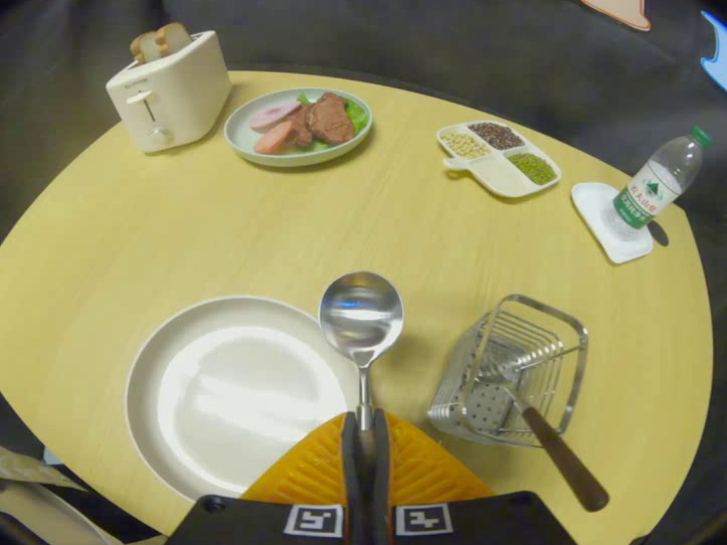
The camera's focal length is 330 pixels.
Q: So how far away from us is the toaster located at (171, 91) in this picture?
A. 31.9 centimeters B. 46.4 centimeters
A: A
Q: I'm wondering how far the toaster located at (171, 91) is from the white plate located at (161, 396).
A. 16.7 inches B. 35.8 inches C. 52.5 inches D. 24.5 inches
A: A
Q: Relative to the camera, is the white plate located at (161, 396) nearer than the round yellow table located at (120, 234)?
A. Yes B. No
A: A
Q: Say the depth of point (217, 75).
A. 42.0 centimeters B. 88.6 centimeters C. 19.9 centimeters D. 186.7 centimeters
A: A
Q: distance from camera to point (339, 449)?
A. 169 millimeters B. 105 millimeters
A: B
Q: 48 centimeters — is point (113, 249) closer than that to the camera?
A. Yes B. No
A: A
